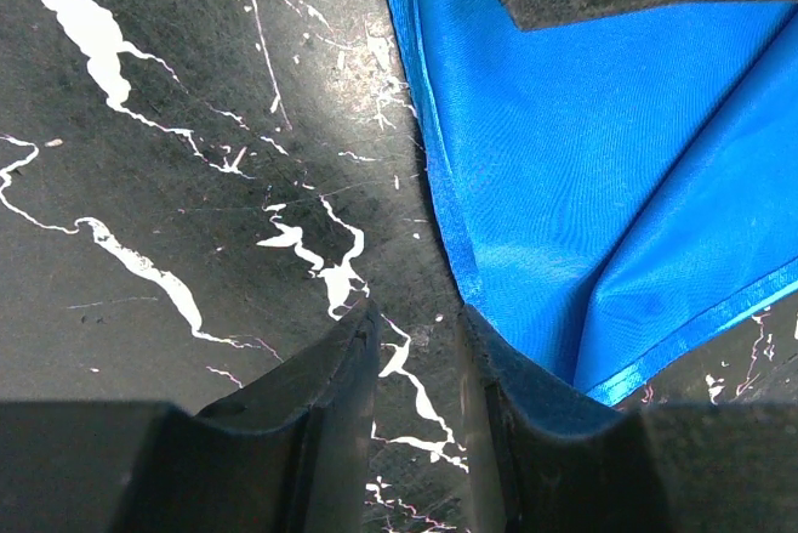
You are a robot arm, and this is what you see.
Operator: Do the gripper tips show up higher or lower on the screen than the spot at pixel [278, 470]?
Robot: higher
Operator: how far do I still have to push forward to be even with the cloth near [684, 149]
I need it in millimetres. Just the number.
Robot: 75
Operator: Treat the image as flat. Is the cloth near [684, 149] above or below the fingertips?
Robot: above
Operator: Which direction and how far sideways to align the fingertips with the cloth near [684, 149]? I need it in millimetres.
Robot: right by 103
